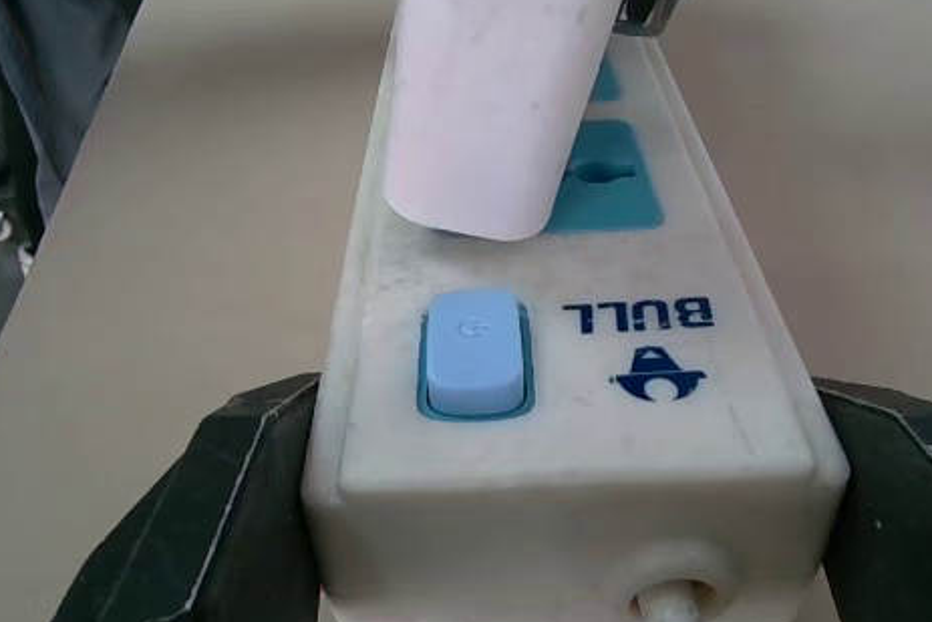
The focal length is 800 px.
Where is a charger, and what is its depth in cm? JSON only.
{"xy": [508, 45], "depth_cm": 8.7}
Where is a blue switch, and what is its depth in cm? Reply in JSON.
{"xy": [472, 353], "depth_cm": 8.8}
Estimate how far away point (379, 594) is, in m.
0.088
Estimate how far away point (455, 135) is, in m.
0.097
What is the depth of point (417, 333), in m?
0.095
